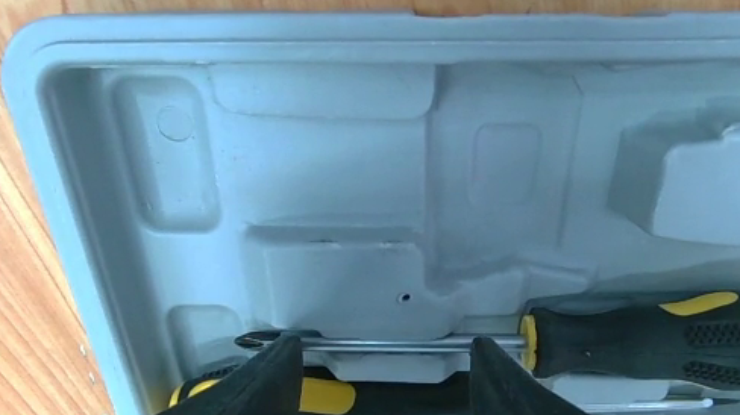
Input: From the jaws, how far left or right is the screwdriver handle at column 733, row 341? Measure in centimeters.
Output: It's 8.4 centimeters to the right.
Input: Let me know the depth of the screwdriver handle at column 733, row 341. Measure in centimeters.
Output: It's 14.0 centimeters away.
